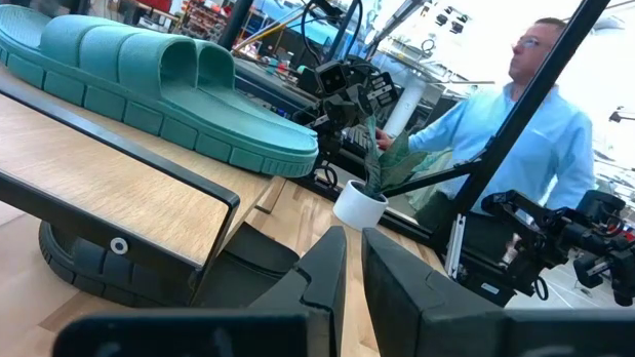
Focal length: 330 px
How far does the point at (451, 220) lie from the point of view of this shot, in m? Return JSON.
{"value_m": 0.768}
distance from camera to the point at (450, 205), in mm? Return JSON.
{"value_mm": 770}
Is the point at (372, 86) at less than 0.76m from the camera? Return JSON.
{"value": true}
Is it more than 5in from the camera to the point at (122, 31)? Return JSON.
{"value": true}
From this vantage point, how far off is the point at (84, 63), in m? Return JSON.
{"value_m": 0.228}
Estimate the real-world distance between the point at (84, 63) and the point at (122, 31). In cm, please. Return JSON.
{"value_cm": 3.5}
